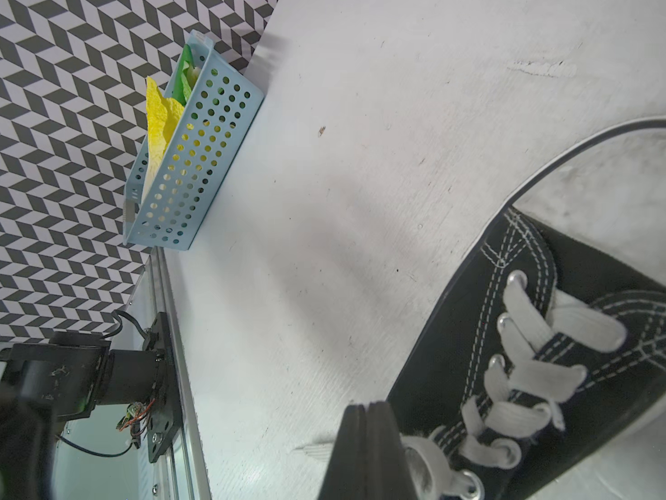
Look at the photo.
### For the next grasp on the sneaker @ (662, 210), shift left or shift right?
Confirmed: right.

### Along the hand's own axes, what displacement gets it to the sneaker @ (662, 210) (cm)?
Go 12.1 cm right, 4.4 cm up and 5.0 cm forward.

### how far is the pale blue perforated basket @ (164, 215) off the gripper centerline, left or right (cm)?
25.1 cm left or so.

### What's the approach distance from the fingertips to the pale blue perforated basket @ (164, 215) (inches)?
13.0 in more.

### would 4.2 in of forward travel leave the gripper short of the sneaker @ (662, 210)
no

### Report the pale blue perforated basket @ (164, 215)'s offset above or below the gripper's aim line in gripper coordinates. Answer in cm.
It's 7.9 cm down.

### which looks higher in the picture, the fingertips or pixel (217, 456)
In the picture, the fingertips appear higher than pixel (217, 456).

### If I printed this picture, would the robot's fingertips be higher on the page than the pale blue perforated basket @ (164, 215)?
No.

